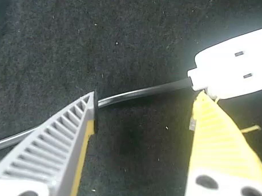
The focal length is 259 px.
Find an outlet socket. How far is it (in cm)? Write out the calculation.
Pixel: (249, 60)
Opposite edges: (236, 36), (254, 92)
Size in the image = √((254 − 236)² + (92 − 36)²) = 59 px
Real size ≈ 3.0 cm
Depth = focal length × real size ÷ size in the image = 259 × 3.0 ÷ 59 = 13.2 cm
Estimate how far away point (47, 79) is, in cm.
15.4
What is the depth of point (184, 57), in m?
0.16
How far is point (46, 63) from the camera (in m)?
0.16
